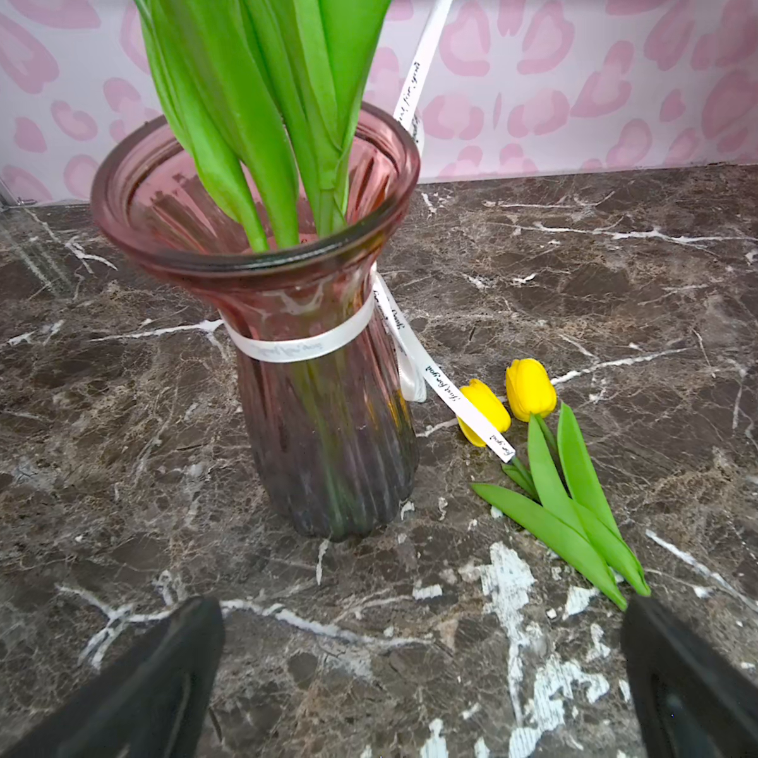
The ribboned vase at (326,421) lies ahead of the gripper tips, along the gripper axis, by 96 millimeters.
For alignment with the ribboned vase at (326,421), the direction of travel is left.
